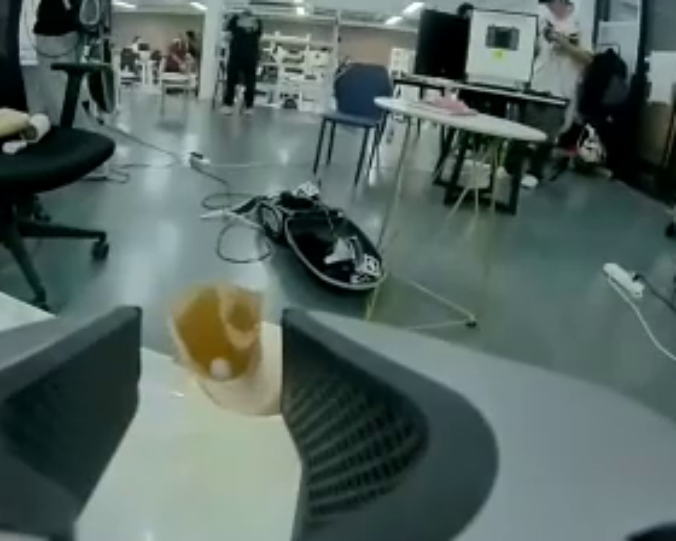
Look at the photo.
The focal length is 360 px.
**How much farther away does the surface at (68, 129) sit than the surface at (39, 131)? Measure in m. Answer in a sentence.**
From the camera, the surface at (68, 129) is more distant than the surface at (39, 131) by 0.14m.

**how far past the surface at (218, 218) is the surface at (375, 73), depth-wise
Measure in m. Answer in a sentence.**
Seen from the camera, the surface at (375, 73) lies further off than the surface at (218, 218) by about 0.79m.

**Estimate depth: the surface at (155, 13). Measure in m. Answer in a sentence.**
The camera is separated from the surface at (155, 13) by 4.76m.

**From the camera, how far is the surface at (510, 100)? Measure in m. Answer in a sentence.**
The distance between the camera and the surface at (510, 100) comes out to 2.10m.

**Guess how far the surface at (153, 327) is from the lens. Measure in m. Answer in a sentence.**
Relative to the camera, the surface at (153, 327) sits at a depth of 0.98m.

